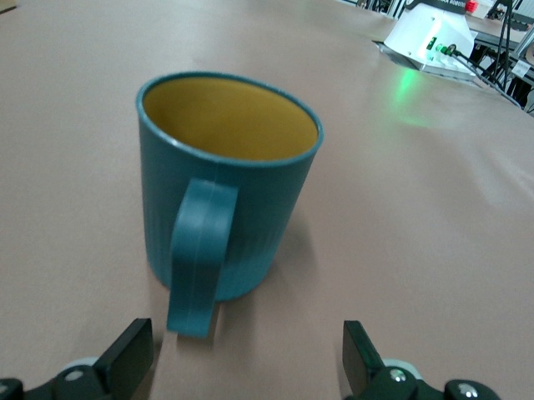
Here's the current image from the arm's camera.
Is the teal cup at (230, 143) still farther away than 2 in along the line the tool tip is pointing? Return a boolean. False
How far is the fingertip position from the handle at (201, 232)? 8.1 cm
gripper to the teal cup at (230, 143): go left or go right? Left
